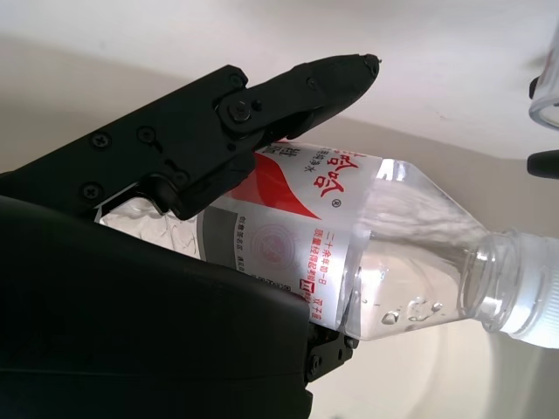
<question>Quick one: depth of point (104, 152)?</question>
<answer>6.8 centimetres</answer>
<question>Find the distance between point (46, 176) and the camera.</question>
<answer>6.3 centimetres</answer>
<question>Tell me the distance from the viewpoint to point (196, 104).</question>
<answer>7.8 centimetres</answer>
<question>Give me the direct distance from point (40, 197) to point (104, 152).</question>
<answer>1.4 centimetres</answer>
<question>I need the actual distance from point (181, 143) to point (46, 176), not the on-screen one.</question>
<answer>2.6 centimetres</answer>
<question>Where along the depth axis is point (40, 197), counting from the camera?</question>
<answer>6.2 centimetres</answer>
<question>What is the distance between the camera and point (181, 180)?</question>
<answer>7.5 centimetres</answer>
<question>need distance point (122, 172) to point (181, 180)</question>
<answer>1.2 centimetres</answer>
